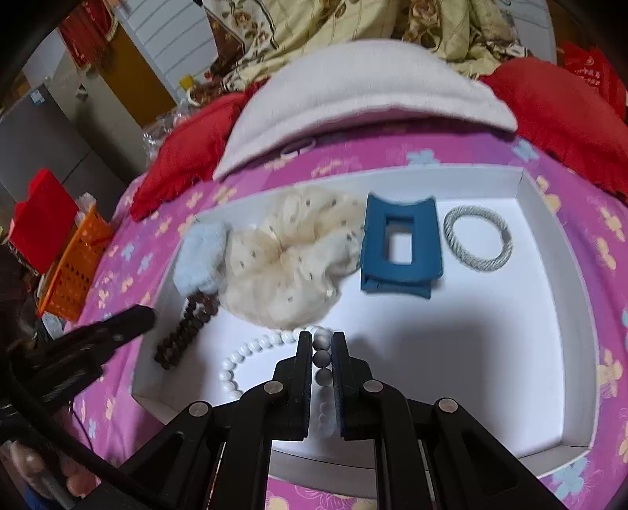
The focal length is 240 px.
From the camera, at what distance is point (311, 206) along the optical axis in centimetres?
17.4

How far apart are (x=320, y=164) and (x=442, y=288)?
20.4cm

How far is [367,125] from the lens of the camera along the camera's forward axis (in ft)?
0.928

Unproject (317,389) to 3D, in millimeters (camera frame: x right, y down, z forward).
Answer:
(1, 70, 142)

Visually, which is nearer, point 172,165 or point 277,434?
point 277,434

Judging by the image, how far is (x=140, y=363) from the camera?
0.560 feet

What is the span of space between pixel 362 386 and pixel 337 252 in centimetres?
9.7

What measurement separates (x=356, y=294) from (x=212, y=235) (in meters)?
0.140

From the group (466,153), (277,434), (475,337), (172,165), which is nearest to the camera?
(277,434)

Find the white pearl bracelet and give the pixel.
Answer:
(251, 349)

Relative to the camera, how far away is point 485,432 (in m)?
0.048

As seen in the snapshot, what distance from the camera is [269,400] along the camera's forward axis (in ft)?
0.236

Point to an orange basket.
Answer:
[73,271]

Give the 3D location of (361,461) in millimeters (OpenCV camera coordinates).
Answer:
(26, 107, 110)

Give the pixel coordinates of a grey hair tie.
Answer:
(477, 237)

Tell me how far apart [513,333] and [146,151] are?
100.9 centimetres

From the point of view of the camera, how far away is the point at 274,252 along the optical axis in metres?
0.170

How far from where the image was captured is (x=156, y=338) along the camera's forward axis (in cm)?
19.3

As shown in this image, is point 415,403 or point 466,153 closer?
point 415,403

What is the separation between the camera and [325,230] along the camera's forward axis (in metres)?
0.166
